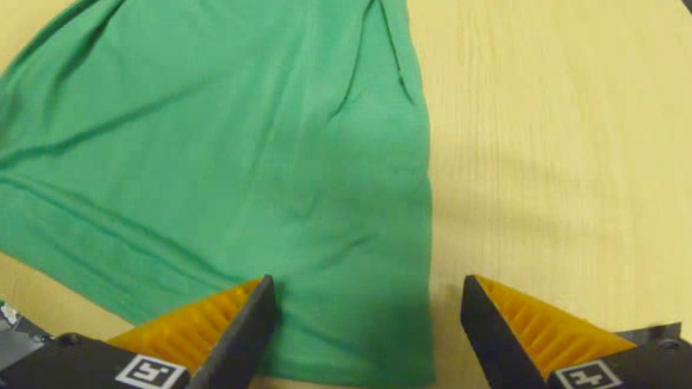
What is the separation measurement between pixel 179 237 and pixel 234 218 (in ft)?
0.10

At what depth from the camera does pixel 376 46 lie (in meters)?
0.24

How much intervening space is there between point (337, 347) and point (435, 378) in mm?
48

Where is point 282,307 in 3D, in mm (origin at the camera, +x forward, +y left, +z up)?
(171, 29, -59)

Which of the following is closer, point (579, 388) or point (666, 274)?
point (579, 388)

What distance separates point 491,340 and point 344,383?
7.5cm

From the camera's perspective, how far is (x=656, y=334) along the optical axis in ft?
0.51

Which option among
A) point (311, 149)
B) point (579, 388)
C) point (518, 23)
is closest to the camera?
point (579, 388)

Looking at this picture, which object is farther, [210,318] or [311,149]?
[311,149]

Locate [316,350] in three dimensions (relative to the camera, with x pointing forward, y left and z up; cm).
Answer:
(16.4, 1.4, -8.0)

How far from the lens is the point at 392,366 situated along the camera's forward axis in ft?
0.53

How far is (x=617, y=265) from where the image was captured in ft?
0.57

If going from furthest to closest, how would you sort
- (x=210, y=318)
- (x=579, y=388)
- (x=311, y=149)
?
(x=311, y=149) > (x=210, y=318) > (x=579, y=388)

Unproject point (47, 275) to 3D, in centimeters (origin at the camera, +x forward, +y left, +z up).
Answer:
(17.5, 17.5, -6.1)

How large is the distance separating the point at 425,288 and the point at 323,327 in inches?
2.00

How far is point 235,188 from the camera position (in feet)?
0.65

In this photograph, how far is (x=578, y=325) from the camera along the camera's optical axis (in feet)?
0.34

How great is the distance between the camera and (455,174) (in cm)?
19.9

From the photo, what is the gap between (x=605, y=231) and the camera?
0.600 ft

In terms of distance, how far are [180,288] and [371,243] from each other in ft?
0.32

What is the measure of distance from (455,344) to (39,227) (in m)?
0.24

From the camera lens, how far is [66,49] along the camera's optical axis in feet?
0.77

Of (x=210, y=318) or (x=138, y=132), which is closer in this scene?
(x=210, y=318)
